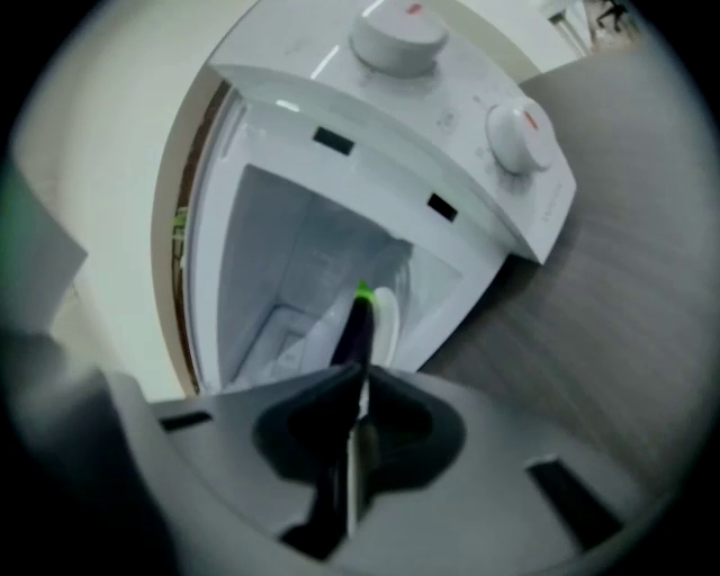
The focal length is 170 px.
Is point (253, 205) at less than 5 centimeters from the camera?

No.

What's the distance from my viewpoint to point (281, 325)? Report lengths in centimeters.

35.3

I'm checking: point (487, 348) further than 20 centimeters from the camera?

No.

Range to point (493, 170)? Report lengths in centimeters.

6.2

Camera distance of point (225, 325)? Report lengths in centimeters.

13.9

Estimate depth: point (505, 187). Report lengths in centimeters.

6.5

